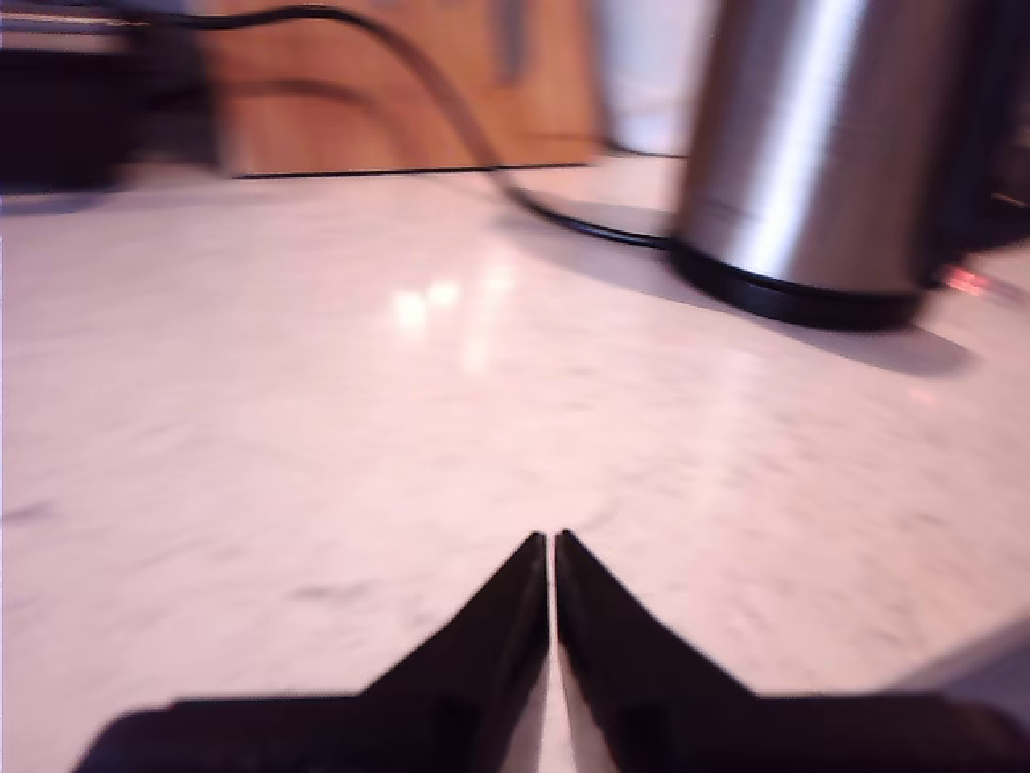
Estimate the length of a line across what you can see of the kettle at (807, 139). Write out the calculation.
Real size ≈ 13.0 cm
Edges: (698, 115), (984, 178)
Size in pixels = √((984 - 698)² + (178 - 115)²) = 293 px
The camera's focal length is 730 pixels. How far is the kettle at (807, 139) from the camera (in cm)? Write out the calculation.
Depth = focal length · real size / size in pixels = 730 · 13.0 / 293 = 32.4 cm
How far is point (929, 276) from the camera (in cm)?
35.2
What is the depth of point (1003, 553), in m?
0.230
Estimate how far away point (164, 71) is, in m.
0.545
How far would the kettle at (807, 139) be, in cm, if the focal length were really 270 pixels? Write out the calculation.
Depth = focal length · real size / size in pixels = 270 · 13.0 / 293 = 12.0 cm
